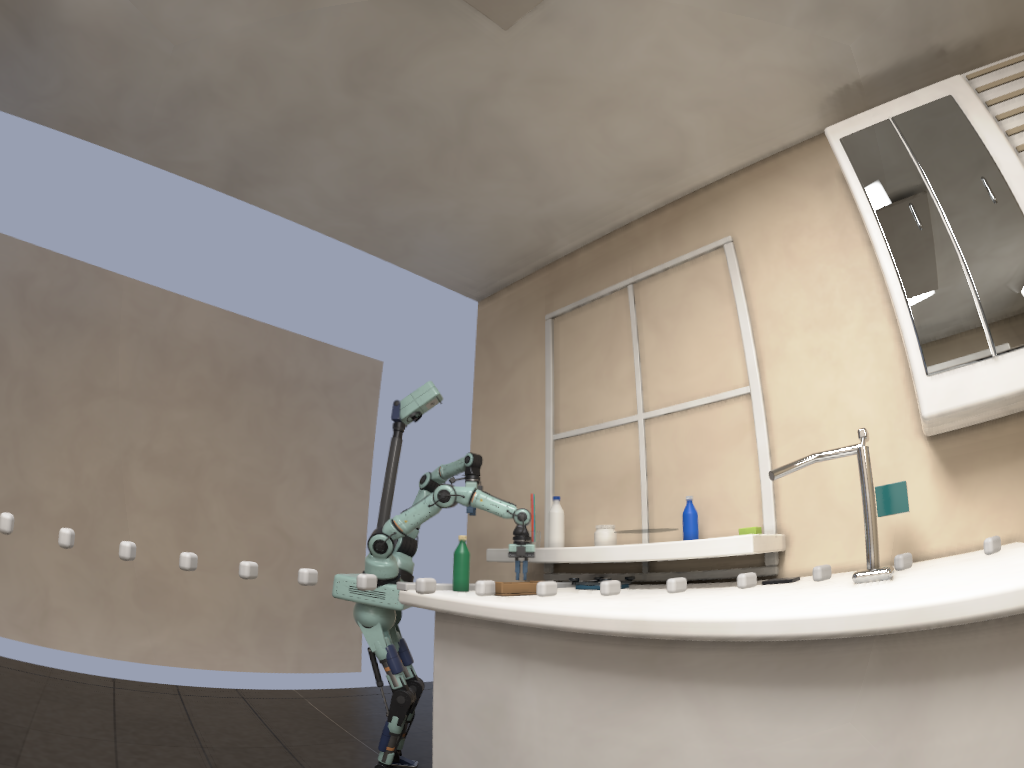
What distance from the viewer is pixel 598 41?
58.70 inches

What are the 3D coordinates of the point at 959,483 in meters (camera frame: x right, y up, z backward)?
(1.417, -0.315, -1.115)

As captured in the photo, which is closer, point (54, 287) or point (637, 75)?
point (637, 75)

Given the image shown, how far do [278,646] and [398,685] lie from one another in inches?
80.13

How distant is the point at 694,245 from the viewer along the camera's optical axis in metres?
2.153

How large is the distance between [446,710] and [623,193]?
7.486 ft

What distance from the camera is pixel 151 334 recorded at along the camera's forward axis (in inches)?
117.66

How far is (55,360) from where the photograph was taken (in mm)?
2422

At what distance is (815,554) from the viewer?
1434 millimetres

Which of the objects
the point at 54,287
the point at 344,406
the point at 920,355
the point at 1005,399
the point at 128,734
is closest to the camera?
the point at 1005,399

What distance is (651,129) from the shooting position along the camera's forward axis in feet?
6.168

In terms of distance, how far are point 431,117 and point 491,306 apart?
1495 millimetres

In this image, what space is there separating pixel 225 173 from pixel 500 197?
55.70 inches

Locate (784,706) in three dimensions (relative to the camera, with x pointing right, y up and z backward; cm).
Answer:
(47.8, -56.5, -65.9)

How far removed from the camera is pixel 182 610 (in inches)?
105.53

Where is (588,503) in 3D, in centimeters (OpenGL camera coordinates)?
(35.2, -54.9, -223.9)

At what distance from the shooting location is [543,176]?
7.224 feet

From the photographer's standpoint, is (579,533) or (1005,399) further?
(579,533)

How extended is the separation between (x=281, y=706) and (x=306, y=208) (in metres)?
2.833

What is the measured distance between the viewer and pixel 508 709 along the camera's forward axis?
110.5 cm

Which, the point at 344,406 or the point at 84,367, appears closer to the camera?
the point at 84,367

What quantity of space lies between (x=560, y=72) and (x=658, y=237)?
38.81 inches

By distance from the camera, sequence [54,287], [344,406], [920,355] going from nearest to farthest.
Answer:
[920,355], [54,287], [344,406]
